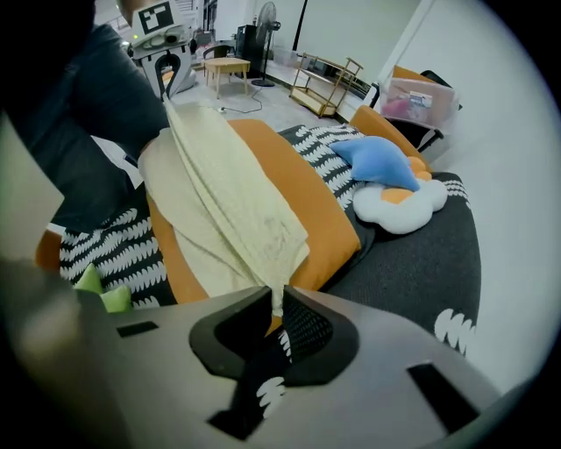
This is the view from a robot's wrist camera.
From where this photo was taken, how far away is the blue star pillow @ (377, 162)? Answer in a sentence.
The depth at the blue star pillow @ (377, 162) is 0.351 meters.

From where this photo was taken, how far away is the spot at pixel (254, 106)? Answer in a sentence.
The depth at the spot at pixel (254, 106) is 1.264 meters.

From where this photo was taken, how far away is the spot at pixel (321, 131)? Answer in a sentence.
The depth at the spot at pixel (321, 131) is 0.550 meters.

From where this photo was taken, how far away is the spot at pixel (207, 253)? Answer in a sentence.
The depth at the spot at pixel (207, 253) is 0.146 meters.

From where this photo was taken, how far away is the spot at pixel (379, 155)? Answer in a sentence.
The depth at the spot at pixel (379, 155) is 0.348 meters.

